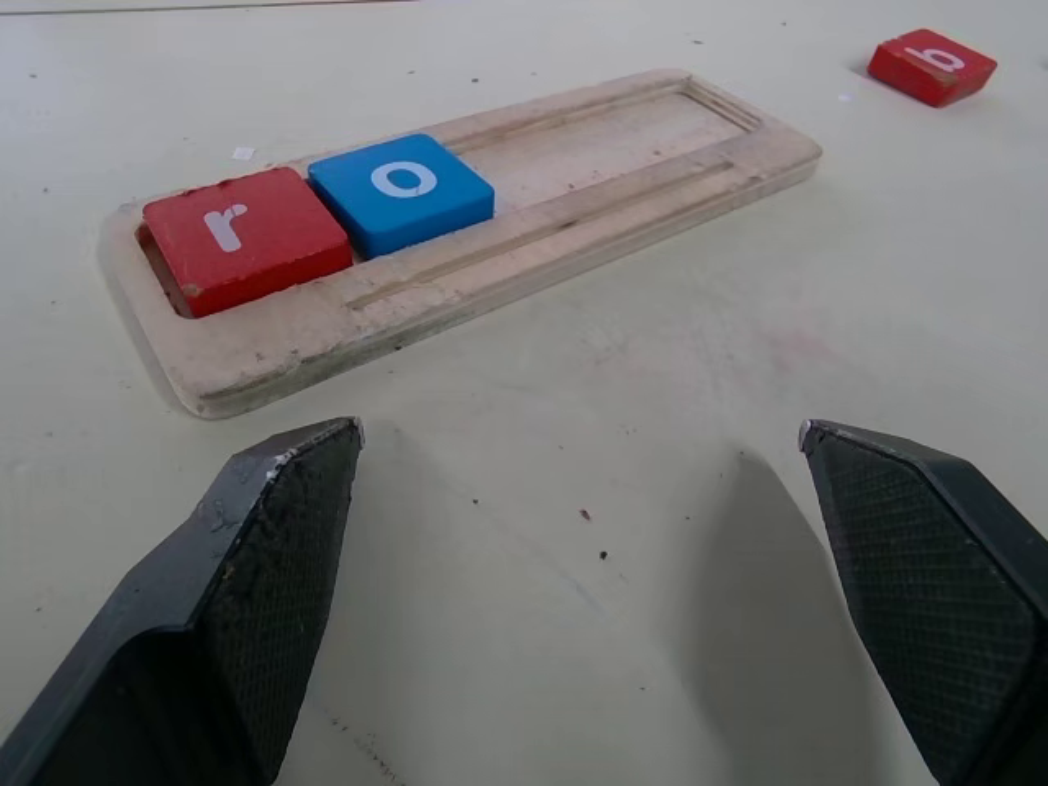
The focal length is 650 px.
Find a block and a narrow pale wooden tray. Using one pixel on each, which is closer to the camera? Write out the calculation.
Block: at (402, 192), depth ≈ 14.1 cm
Narrow pale wooden tray: at (601, 171), depth ≈ 17.0 cm
Comparison: 14.1 < 17.0
Closer to the camera: block
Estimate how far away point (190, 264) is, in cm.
11.9
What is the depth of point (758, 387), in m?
0.124
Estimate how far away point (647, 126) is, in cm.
18.7
